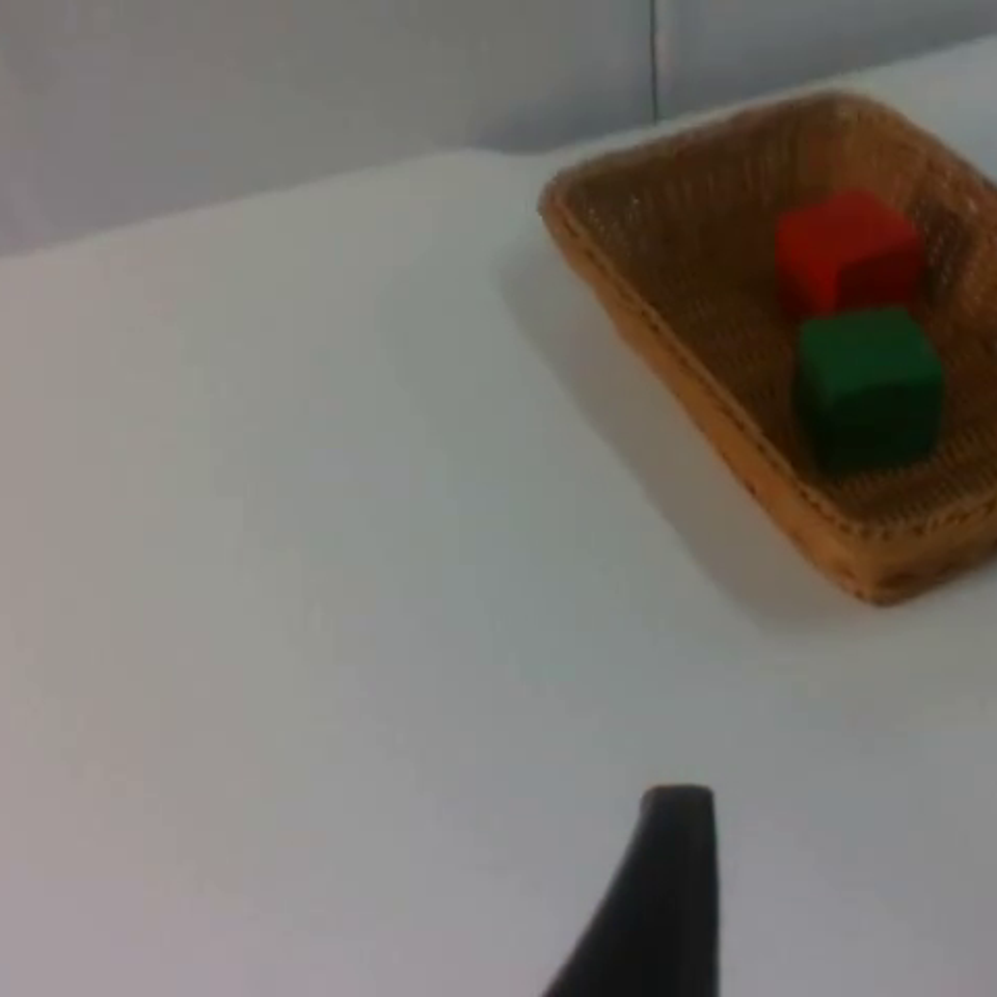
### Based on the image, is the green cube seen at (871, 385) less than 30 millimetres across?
No.

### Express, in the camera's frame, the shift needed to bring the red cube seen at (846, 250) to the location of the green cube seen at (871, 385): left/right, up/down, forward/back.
Right 0 millimetres, down 68 millimetres and back 63 millimetres.

